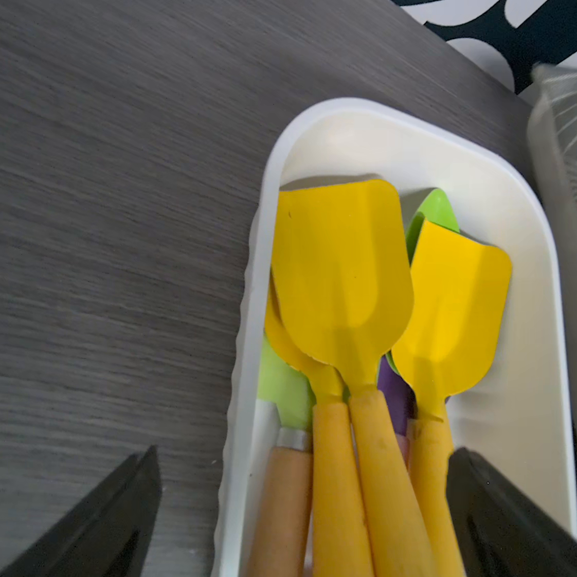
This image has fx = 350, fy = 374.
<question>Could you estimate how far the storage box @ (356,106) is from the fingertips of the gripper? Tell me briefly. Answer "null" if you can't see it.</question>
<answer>roughly 0.140 m</answer>
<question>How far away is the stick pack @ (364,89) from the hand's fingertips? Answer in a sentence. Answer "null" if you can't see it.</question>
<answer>null</answer>
